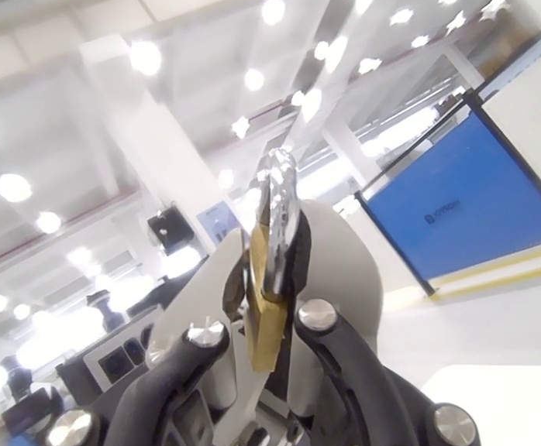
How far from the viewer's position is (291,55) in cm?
535.6

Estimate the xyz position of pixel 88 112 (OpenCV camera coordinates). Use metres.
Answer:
(-2.048, -1.229, 4.159)

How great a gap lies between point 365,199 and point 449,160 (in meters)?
1.120

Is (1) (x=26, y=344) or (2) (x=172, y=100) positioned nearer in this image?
(2) (x=172, y=100)

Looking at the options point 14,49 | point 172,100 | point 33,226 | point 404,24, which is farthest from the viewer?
point 404,24

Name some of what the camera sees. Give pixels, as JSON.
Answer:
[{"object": "lock", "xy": [266, 307]}]

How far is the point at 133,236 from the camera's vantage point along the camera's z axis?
6.329m

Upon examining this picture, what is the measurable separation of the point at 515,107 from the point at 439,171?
0.754m

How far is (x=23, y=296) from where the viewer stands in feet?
21.068

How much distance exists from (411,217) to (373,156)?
13.277 ft

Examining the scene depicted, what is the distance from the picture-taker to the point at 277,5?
4413mm

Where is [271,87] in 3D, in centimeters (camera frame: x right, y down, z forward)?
(-1.3, -206.2, 572.8)

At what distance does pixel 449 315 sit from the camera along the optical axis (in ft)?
9.022

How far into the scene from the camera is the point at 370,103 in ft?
23.893

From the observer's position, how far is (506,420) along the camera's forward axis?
0.454 metres

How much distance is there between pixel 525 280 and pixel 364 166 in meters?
4.855

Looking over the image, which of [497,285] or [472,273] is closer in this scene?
[497,285]

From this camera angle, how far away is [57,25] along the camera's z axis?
304.3 centimetres
